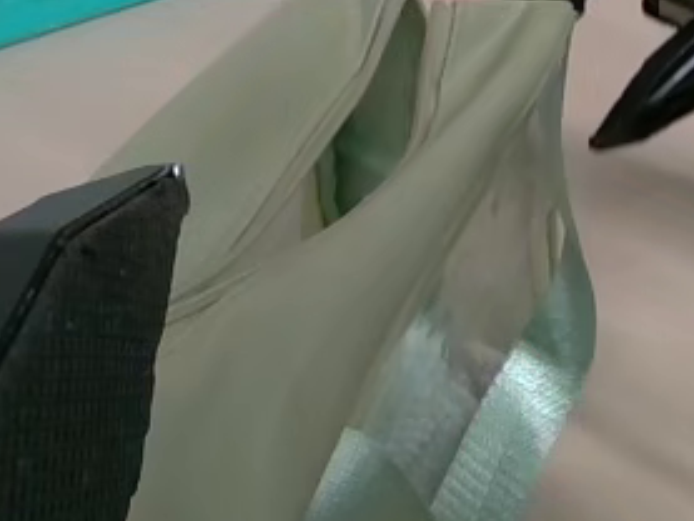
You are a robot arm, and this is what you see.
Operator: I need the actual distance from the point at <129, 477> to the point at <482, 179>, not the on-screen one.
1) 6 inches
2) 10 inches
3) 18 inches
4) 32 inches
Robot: 1
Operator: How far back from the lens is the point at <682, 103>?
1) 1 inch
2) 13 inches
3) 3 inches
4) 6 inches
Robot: 2
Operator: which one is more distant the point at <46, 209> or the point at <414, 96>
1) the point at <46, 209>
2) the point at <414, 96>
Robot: 2
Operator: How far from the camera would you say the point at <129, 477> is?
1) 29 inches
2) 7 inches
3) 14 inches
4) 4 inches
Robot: 4
